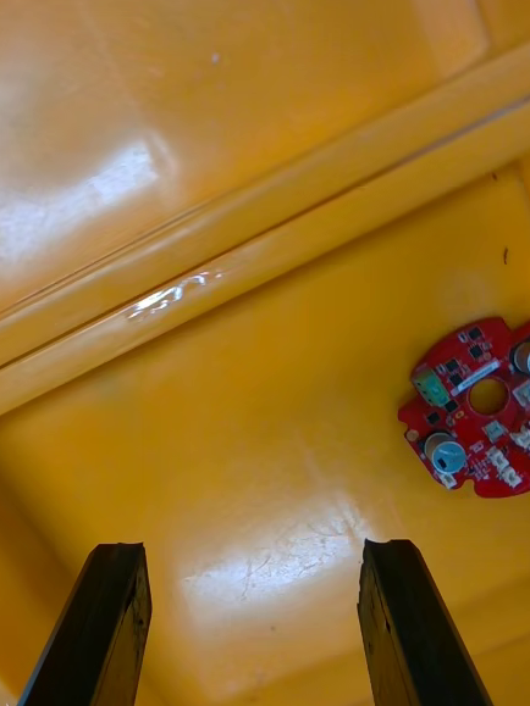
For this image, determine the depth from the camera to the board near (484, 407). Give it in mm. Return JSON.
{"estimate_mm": 246}
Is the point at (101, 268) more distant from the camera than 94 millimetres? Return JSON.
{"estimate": true}
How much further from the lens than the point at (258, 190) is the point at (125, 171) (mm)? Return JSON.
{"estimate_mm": 57}
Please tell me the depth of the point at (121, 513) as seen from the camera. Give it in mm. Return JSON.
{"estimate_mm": 262}
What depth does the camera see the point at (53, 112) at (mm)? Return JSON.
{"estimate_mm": 207}
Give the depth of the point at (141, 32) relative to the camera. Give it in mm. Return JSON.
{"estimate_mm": 199}
